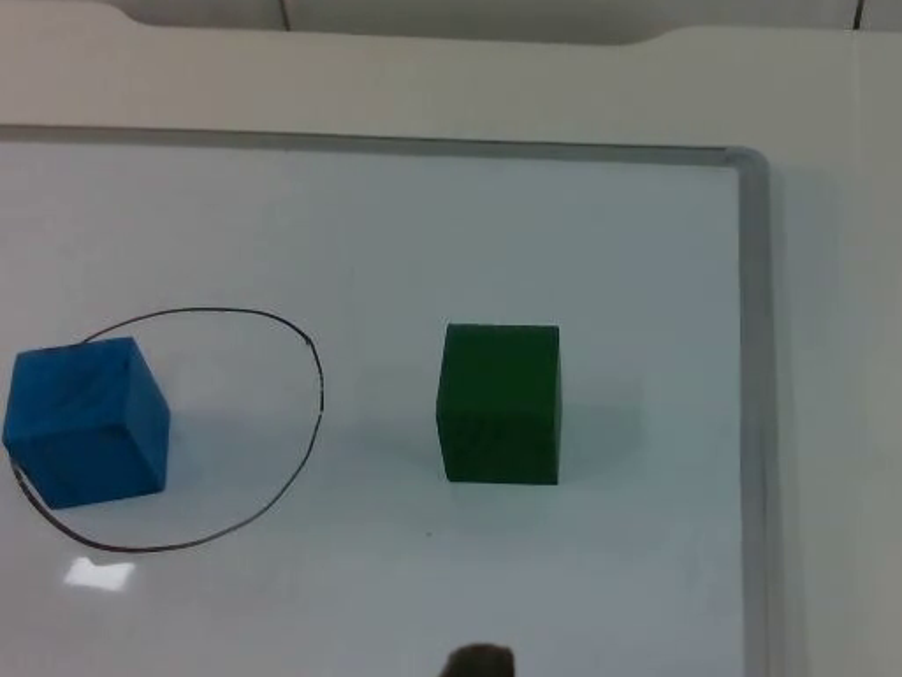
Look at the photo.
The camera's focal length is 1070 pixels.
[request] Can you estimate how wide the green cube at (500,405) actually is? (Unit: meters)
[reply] 0.050
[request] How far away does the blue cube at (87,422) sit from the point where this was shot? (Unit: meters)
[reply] 0.431
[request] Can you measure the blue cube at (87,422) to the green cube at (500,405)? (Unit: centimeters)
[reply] 16.5
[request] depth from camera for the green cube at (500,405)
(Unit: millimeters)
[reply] 430
